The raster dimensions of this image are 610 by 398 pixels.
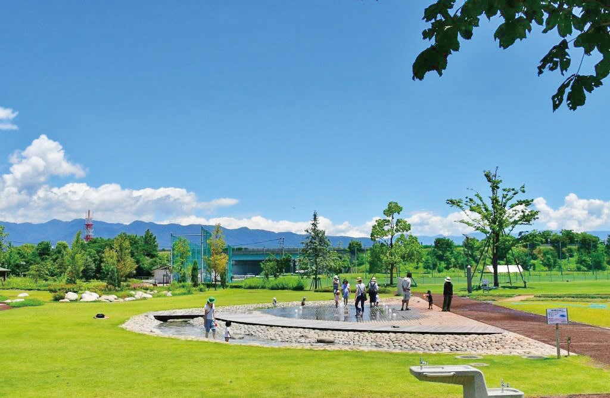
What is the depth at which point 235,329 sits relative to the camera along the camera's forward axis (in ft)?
81.8

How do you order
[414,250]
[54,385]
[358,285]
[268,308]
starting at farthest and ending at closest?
1. [414,250]
2. [268,308]
3. [358,285]
4. [54,385]

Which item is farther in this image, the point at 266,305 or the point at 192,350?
the point at 266,305

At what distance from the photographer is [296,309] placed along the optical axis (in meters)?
33.7

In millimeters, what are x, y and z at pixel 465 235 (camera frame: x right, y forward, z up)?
(18222, 57938, -4192)

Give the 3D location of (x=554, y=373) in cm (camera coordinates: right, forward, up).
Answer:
(614, 1257, -430)

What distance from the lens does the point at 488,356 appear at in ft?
49.7

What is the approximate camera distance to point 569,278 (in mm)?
74688

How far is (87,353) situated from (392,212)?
151 ft

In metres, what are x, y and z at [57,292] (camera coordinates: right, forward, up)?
(-19.91, 41.06, -7.52)

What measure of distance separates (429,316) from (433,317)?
696 mm

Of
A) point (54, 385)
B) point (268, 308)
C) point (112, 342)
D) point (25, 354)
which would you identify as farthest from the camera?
point (268, 308)

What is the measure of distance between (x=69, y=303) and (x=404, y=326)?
83.7ft

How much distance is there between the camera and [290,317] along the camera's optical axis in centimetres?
2836

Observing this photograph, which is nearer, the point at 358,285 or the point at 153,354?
the point at 153,354

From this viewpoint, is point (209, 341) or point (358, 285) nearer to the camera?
point (209, 341)

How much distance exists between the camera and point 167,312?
3083cm

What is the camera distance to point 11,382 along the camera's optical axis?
1183cm

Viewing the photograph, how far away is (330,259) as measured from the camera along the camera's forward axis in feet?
199

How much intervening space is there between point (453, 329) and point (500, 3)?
19.6m

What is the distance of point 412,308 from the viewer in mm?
33062

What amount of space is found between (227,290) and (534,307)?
32.7 meters

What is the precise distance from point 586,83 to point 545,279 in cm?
7515
